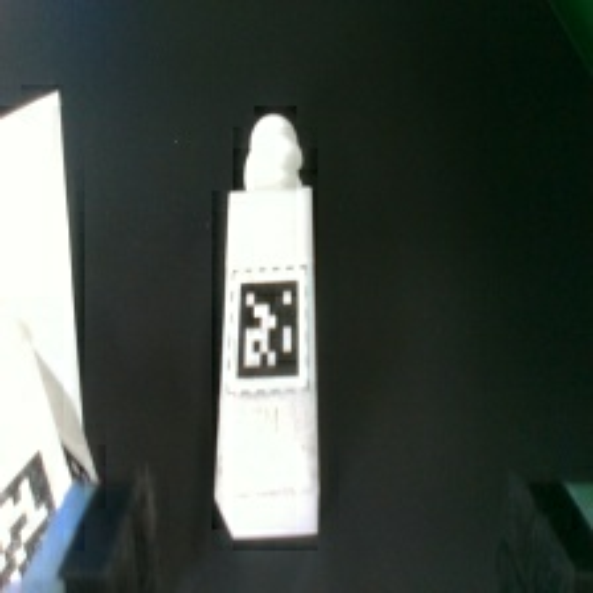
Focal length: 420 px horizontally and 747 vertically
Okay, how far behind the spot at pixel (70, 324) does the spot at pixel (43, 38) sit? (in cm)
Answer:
4.9 cm
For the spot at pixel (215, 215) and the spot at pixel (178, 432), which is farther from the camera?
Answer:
the spot at pixel (215, 215)
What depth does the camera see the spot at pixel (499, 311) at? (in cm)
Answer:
16.8 cm
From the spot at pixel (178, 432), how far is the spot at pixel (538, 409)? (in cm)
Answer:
13.5 cm
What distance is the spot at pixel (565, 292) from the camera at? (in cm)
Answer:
17.0 cm
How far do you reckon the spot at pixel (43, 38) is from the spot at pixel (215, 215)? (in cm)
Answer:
11.9 cm
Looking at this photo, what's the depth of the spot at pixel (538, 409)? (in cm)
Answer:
15.6 cm
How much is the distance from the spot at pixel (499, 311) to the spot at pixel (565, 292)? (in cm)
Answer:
2.8 cm
